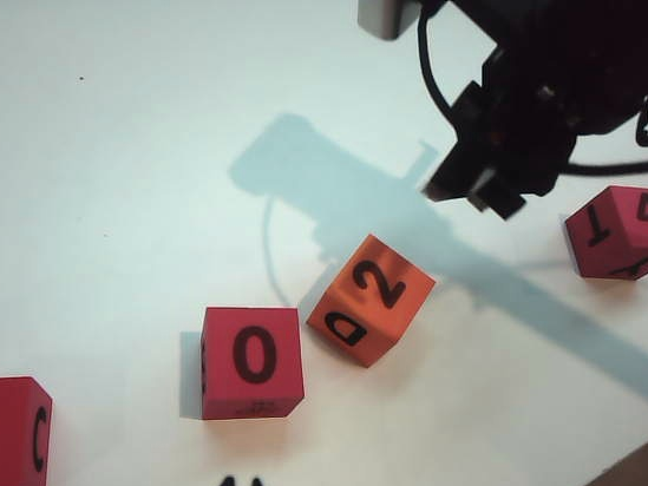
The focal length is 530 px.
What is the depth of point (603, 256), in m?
0.389
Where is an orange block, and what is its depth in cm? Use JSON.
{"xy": [366, 312], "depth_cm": 30.3}
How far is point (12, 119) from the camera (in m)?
0.369
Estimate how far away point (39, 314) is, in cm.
31.8
